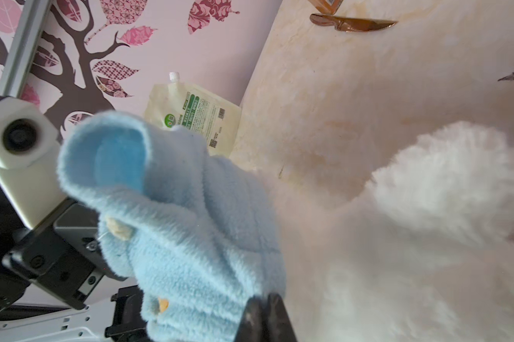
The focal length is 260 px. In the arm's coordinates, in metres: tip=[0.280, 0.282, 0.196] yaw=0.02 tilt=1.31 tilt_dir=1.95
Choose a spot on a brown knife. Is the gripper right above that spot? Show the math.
Brown knife: at (342, 23)
Spot straight below the gripper: (466, 339)
Gap right in the picture ≈ 0.004 m
Gap up in the picture ≈ 0.400 m
Picture right, in the arm's axes = (cos(yaw), sin(yaw)) = (cos(0.02), sin(0.02)) = (1.000, 0.020)
Picture up, in the arm's axes = (-sin(yaw), cos(yaw)) = (-0.020, 1.000)
Move = gap right × picture right + gap up × picture up = 0.004 × (1.000, 0.020) + 0.400 × (-0.020, 1.000) = (-0.004, 0.400) m
Goal = tip + move = (0.280, 0.282) + (-0.004, 0.400) = (0.276, 0.682) m
Distance to move = √((-0.004)² + 0.400²) = 0.400 m
Lined up (within 0.02 m)? 0.400 ≥ 0.02, so no
